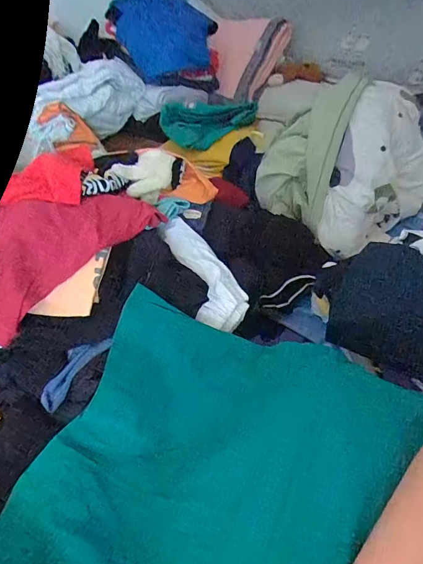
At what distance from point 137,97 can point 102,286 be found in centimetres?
95.9

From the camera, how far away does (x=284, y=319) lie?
719mm

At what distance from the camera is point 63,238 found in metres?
0.56

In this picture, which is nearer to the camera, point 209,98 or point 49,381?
point 49,381

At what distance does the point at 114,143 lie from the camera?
132.3 cm

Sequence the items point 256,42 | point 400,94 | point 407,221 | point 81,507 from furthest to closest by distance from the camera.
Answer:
point 256,42, point 400,94, point 407,221, point 81,507

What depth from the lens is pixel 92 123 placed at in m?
1.27

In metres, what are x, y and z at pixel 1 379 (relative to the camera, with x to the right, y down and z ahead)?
(-0.316, 0.147, 0.583)

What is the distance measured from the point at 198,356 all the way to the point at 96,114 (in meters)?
1.04

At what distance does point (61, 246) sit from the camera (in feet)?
1.84

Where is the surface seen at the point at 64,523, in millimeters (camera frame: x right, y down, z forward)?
(-169, 278, 442)

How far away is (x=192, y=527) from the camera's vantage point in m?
0.45

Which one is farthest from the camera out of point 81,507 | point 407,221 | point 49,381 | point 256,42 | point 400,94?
point 256,42

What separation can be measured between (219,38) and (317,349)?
1227 millimetres

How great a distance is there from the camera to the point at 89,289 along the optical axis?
553 millimetres

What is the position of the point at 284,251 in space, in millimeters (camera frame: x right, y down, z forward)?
(146, -60, 756)

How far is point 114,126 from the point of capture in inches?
51.38

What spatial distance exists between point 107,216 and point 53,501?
1.246ft

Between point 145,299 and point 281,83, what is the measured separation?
118.6cm

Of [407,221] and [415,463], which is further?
[407,221]

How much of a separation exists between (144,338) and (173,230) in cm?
19.2

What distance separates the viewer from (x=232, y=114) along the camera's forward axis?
45.26 inches

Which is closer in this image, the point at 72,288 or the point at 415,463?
the point at 415,463
